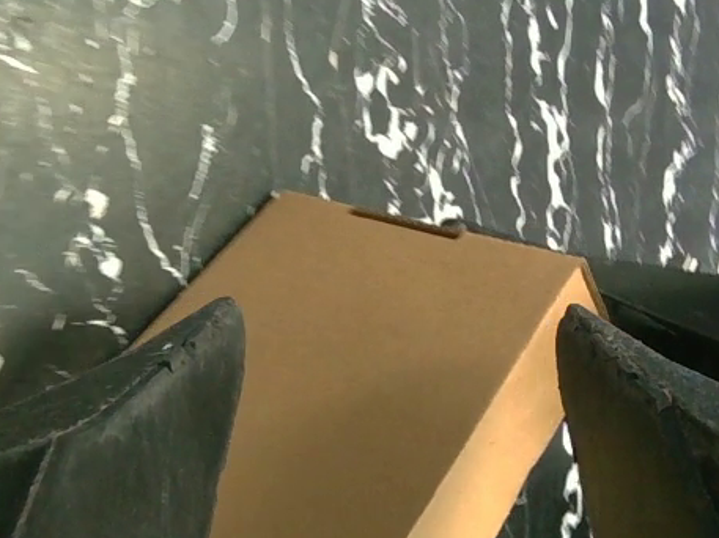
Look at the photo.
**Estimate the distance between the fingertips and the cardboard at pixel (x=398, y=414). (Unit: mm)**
33 mm

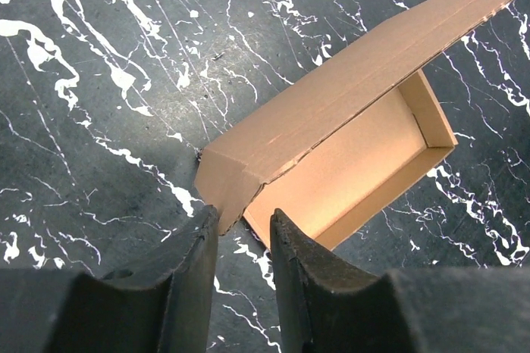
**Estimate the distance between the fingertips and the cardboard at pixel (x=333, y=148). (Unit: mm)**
181 mm

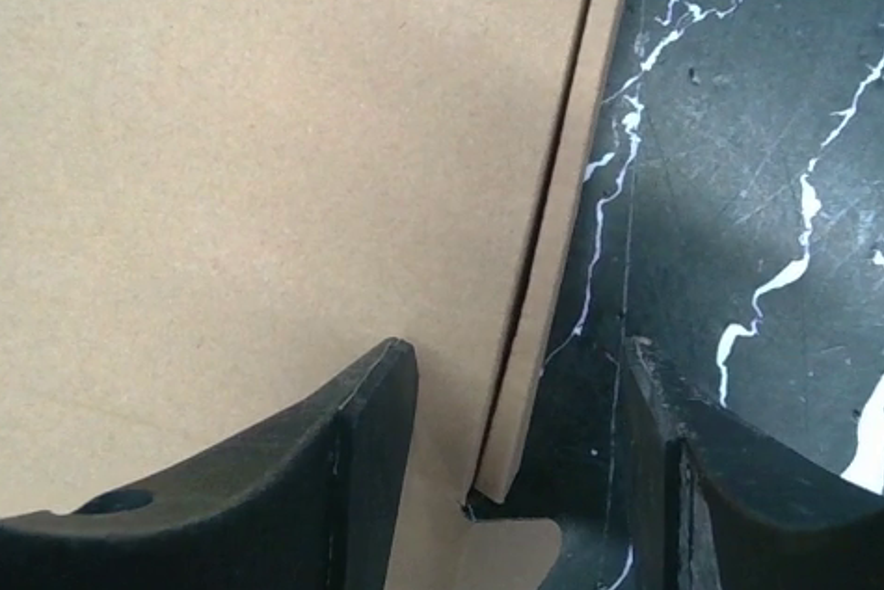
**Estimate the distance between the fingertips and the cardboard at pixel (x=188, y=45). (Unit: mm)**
89 mm

